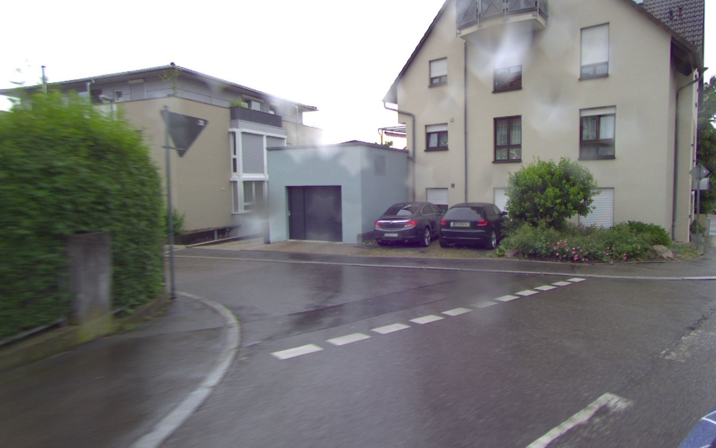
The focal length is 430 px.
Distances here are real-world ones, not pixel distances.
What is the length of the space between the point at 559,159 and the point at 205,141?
56.9 feet

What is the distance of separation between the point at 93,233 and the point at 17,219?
762 millimetres

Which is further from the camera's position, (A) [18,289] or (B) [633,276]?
(B) [633,276]

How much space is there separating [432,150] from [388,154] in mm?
2535

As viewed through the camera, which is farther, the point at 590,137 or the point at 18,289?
the point at 590,137

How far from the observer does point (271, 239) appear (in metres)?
17.5

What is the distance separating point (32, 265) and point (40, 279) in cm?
16

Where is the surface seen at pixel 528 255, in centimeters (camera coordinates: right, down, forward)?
(470, 83, 1163)

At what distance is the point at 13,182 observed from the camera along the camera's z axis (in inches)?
155

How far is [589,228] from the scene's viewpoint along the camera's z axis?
13439mm

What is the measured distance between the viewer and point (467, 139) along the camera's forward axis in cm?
1783

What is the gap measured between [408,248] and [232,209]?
14.4 metres

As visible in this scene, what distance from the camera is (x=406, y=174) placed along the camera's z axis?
19571 mm

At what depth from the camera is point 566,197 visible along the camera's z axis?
485 inches

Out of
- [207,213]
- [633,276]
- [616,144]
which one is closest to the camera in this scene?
[633,276]

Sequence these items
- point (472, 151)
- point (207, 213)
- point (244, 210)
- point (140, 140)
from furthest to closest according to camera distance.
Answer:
point (244, 210) > point (207, 213) > point (472, 151) > point (140, 140)

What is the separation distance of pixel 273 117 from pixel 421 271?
20.0m

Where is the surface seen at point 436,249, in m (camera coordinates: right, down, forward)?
(2.53, 0.79, 13.70)

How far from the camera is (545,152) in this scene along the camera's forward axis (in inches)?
625

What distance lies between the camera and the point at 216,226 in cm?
2337

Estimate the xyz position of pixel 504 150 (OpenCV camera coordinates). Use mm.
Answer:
(6014, -2876, 17136)

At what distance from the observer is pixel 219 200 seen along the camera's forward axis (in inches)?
942

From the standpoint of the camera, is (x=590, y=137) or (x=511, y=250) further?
(x=590, y=137)
